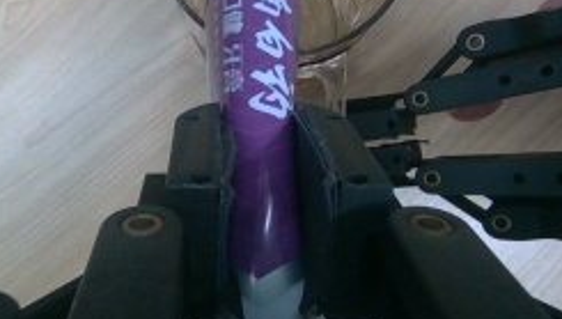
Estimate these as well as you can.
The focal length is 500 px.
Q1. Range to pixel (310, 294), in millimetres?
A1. around 89 millimetres

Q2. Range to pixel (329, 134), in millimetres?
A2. around 95 millimetres

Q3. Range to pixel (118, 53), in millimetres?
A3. around 244 millimetres

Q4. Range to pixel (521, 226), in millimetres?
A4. around 158 millimetres

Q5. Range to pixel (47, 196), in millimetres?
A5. around 242 millimetres

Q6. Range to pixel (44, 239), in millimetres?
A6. around 241 millimetres

